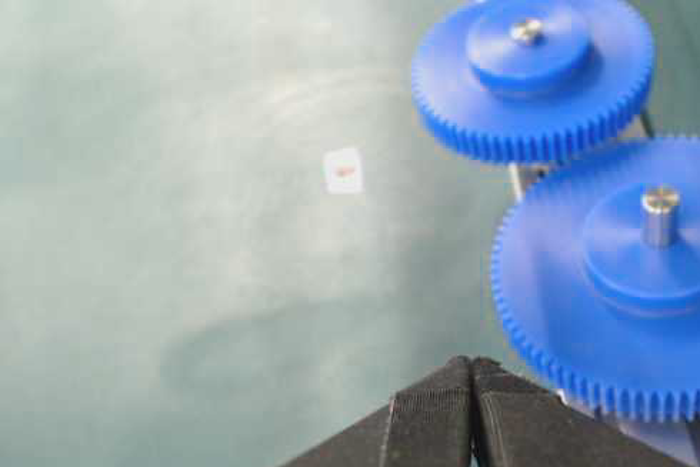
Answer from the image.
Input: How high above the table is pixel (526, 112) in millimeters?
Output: 67 millimetres
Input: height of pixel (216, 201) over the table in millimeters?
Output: 0 millimetres
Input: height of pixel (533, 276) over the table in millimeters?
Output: 50 millimetres
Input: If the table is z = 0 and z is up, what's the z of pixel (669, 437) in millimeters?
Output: 18 millimetres
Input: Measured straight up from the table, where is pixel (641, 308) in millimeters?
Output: 54 millimetres
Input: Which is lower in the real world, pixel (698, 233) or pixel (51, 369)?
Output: pixel (51, 369)
